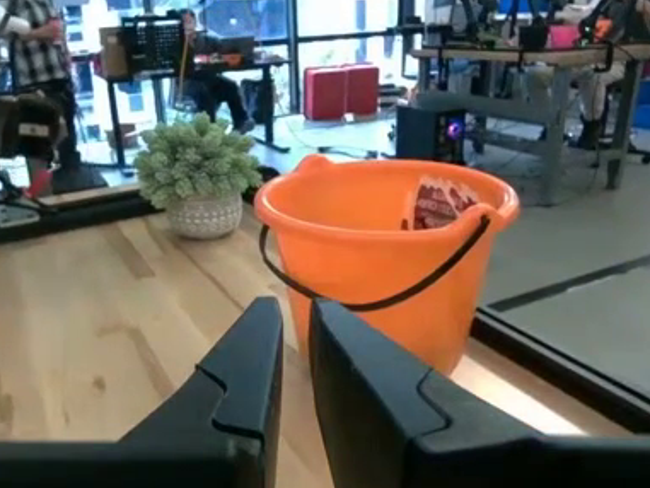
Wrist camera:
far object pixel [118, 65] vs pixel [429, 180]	pixel [118, 65]
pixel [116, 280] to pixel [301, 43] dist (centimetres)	504.2
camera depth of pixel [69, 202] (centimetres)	74.7
